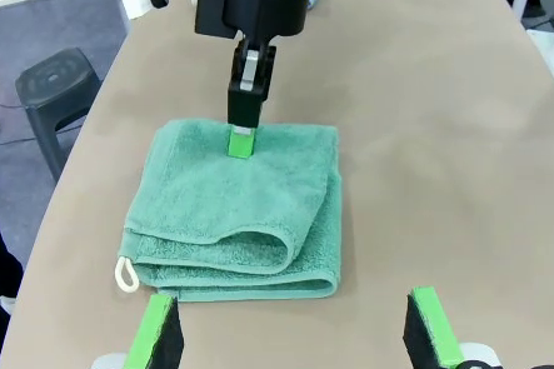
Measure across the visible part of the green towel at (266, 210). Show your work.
Actual span ≈ 18.6 cm
Edges: (130, 210), (340, 210)
Span in pixels = 340 − 130 = 210 px
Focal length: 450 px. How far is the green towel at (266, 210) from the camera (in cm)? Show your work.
Depth = focal length × actual span ÷ span in pixels = 450 × 18.6 ÷ 210 = 39.9 cm
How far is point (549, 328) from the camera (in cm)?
32.9
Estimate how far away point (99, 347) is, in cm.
33.2
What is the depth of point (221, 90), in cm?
52.4
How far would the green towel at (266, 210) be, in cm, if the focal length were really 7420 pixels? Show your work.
Depth = focal length × actual span ÷ span in pixels = 7420 × 18.6 ÷ 210 = 657.2 cm
